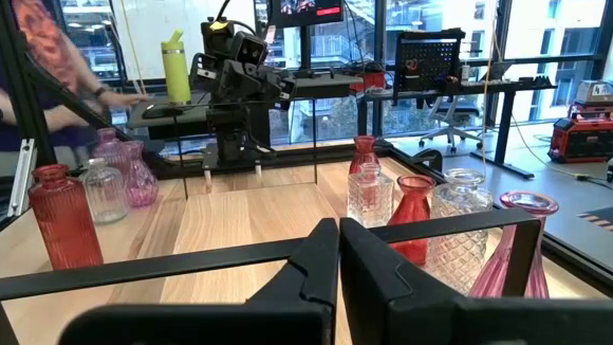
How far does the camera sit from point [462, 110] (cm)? 368.4 cm
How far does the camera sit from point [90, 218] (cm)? 41.5 cm
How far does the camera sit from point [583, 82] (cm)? 404.8 cm
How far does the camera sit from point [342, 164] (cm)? 76.7 cm
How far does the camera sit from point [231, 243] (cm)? 38.3 cm
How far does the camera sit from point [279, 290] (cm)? 6.2 cm
